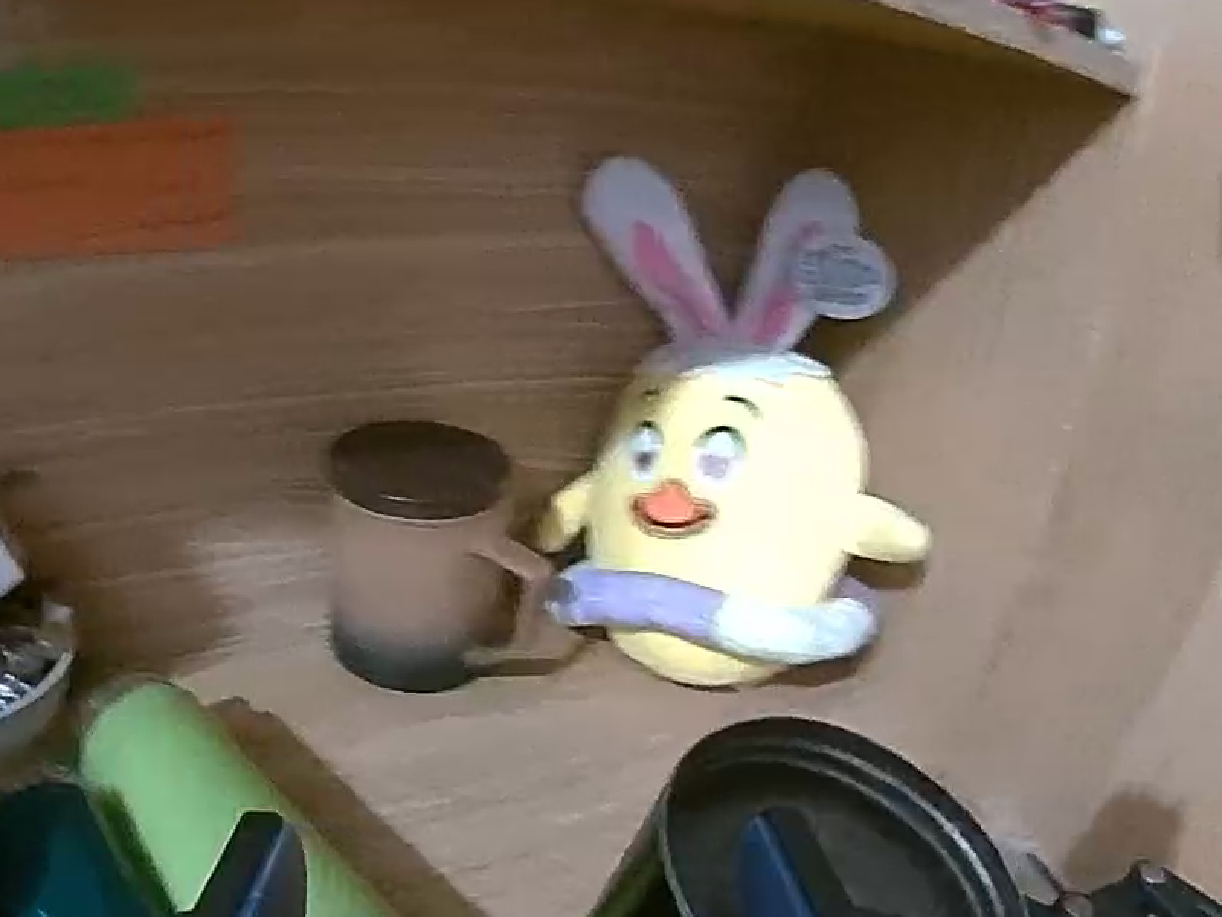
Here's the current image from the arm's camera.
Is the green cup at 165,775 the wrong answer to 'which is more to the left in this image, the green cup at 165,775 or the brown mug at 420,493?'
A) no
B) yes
A) no
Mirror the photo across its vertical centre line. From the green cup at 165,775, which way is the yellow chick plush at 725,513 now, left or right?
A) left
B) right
A) left
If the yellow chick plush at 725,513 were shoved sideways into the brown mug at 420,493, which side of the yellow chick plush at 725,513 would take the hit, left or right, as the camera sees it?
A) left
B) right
A) left
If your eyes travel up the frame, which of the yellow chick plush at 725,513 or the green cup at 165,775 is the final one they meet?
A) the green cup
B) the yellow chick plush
B) the yellow chick plush
